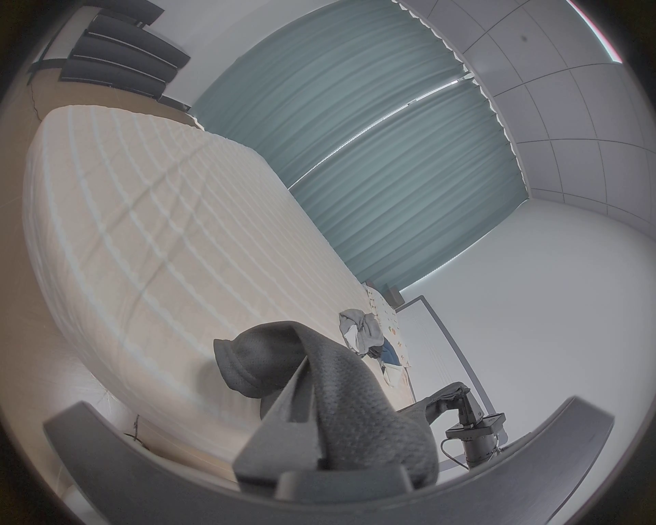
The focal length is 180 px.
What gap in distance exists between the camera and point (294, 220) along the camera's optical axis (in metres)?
1.074

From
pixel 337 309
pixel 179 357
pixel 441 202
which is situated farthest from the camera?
pixel 441 202

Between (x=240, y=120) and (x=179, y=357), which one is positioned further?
(x=240, y=120)

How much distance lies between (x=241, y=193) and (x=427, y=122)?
6.173 feet

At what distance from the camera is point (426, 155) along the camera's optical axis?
146.4cm

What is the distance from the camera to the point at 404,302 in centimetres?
182.8

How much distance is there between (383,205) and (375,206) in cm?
8.5

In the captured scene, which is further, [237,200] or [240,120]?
[240,120]

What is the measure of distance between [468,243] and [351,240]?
1.441 metres

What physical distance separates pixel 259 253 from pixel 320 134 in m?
1.518

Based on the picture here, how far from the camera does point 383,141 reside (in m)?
1.460

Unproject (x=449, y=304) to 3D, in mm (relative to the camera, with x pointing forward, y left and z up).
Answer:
(1406, -1125, -382)

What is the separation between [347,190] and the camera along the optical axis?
1674 mm

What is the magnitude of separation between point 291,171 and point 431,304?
6.242 ft

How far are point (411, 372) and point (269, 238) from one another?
4.387ft

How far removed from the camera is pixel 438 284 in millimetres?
1690

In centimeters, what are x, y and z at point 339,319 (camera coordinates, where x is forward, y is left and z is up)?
(79.3, -5.7, -26.1)

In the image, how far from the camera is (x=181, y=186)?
37.3 centimetres

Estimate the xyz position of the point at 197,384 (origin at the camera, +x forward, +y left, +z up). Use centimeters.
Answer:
(20.0, 19.8, -18.7)

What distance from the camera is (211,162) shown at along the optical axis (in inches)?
22.34

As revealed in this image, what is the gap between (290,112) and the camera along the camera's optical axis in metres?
1.400

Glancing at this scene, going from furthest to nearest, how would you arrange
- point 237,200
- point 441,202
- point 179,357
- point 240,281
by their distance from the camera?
point 441,202 → point 237,200 → point 240,281 → point 179,357

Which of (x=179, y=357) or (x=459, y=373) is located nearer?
(x=179, y=357)
